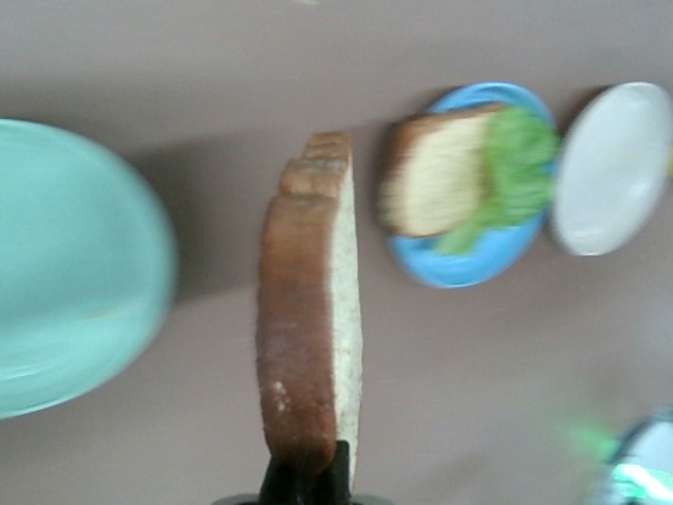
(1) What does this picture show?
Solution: A black gripper holds a slice of bread upright above a table with several plates, one of which has bread and something green and leafy on it.
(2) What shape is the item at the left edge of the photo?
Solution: It looks round, though part of it is cut off by the edge.
(3) Determine whether the blue plate at (468, 263) is positioned at a distance of less than 98cm from the camera. (yes/no)
Solution: Yes.
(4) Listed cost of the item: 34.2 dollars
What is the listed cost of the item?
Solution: The listed cost is 34.2 dollars.
(5) What's the distance from my viewpoint to pixel (30, 215)?
Solution: Roughly 36.7cm.
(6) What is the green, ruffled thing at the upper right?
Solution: A lettuce leaf
(7) Is pixel (527, 436) at a shallower depth than pixel (59, 131)? (yes/no)
Solution: No.
